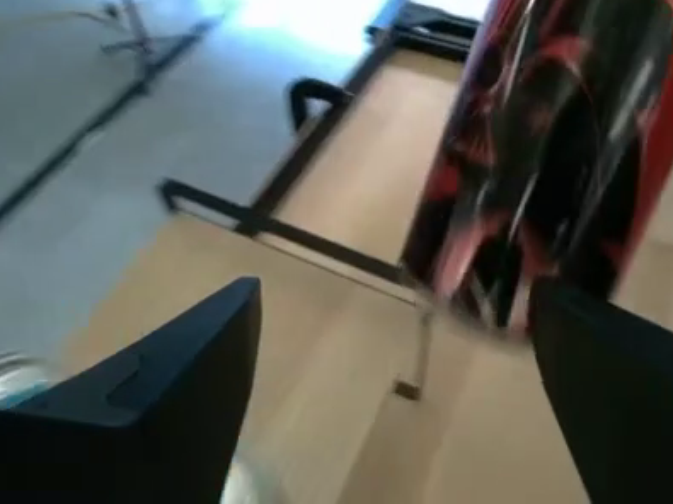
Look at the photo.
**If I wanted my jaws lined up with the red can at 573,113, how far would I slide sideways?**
Right by 3.9 centimeters

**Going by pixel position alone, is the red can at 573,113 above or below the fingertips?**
Above

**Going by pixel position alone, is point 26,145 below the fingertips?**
No

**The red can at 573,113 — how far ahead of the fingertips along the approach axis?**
1.8 centimeters

